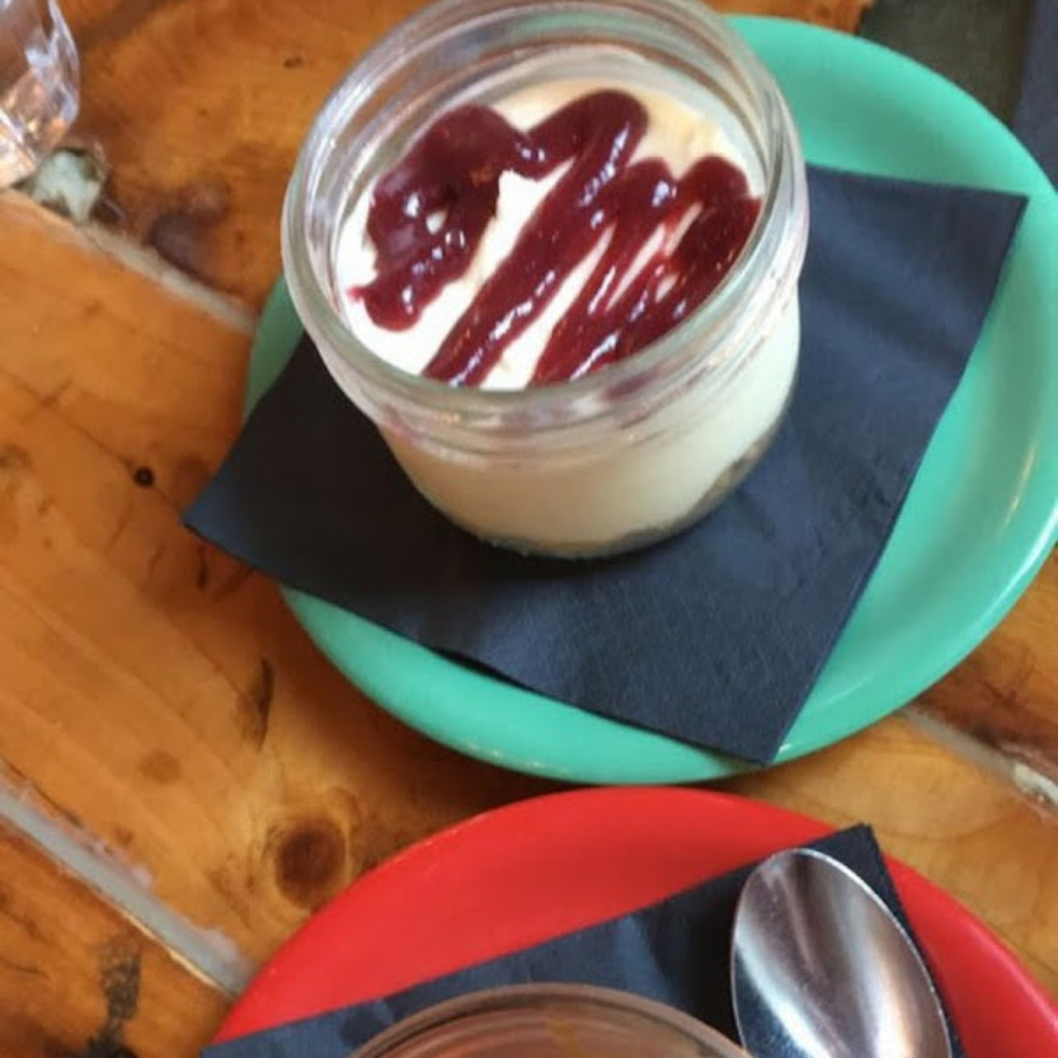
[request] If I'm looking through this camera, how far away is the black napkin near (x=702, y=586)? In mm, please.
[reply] Approximately 531 millimetres.
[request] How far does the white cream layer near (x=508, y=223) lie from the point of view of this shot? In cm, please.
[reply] It's 52.5 centimetres away.
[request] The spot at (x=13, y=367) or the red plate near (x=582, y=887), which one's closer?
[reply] The red plate near (x=582, y=887) is the nearer one.
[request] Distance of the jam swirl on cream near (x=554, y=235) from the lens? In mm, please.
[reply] Somewhere near 521 millimetres.
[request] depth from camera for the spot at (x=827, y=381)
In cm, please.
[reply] Looks like 54.6 centimetres.
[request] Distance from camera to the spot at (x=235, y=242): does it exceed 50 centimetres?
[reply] Yes
